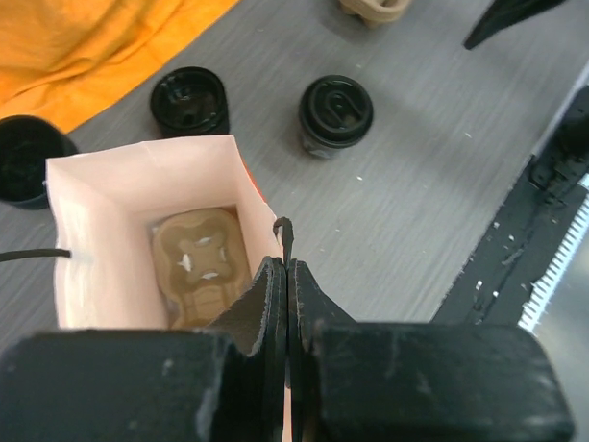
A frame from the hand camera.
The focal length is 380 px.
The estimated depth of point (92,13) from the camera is 403 mm.
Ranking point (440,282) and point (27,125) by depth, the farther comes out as point (440,282).
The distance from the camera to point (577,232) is 557 mm.
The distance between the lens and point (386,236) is 519 mm.
